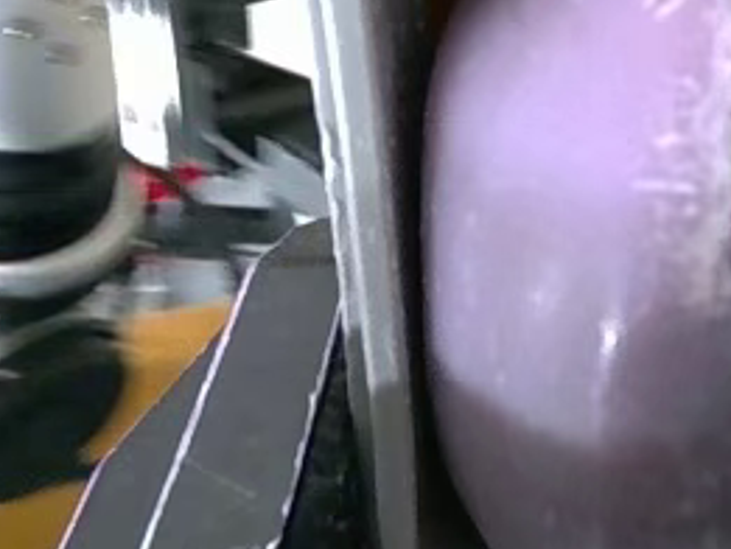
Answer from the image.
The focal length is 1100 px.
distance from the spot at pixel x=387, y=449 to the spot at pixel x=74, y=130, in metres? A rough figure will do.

I'd say 0.24 metres.

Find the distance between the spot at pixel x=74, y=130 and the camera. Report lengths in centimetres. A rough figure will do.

I'd say 29 centimetres.

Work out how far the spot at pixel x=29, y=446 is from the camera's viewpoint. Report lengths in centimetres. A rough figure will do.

Maybe 35 centimetres.

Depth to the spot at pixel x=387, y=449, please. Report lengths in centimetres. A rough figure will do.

7 centimetres or so.

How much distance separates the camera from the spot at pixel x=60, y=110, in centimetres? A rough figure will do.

Looks like 29 centimetres.

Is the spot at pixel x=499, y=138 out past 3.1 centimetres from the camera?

yep

